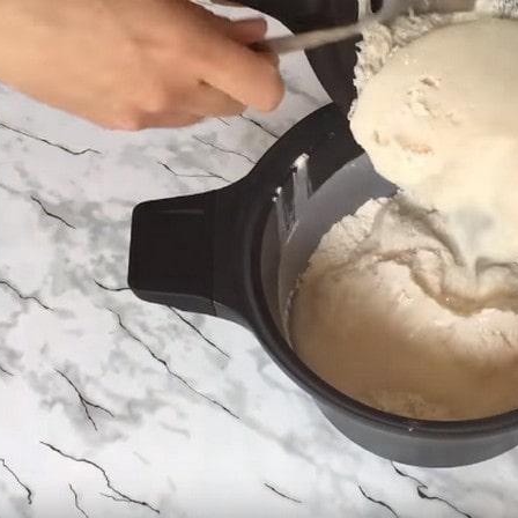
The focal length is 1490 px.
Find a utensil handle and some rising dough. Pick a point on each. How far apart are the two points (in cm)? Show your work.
Utensil handle: at (306, 39), depth ≈ 76.1 cm
Rising dough: at (493, 132), depth ≈ 75.4 cm
Gap across the image ≈ 10.5 cm
Depth gap = 76.1 - 75.4 = 0.7 cm
Distance = sqrt(gap across the image^2 + depth gap^2) = sqrt(10.5^2 + 0.7^2) = 10.5 cm
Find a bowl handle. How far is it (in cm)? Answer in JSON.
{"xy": [185, 254], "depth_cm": 79.2}
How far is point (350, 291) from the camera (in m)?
0.86
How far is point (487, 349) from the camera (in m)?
0.83
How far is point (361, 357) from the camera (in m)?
0.84
